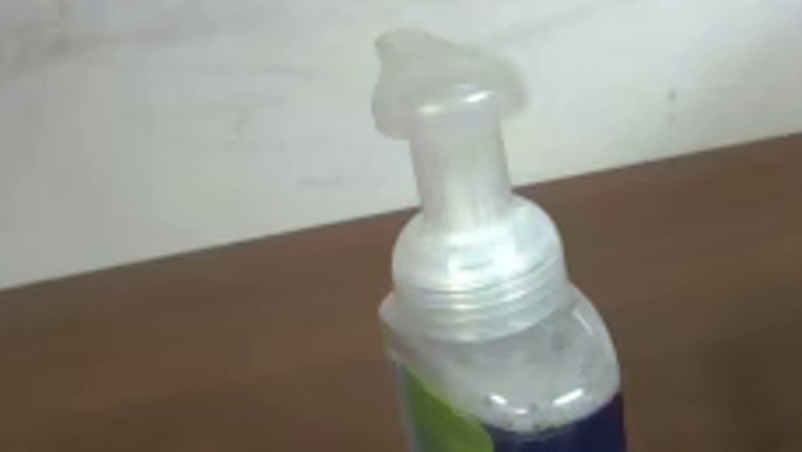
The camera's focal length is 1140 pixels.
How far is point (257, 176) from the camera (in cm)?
61.4
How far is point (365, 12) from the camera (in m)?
0.57
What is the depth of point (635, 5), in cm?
58.2
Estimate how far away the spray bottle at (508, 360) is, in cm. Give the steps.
Actual size ≈ 5.1 cm
Edges: (399, 383), (608, 340)
Size in the image = √((608 - 399)² + (383 - 340)²) = 213 px
Distance = focal length · actual size / size in the image = 1140 · 5.1 / 213 = 27.3 cm
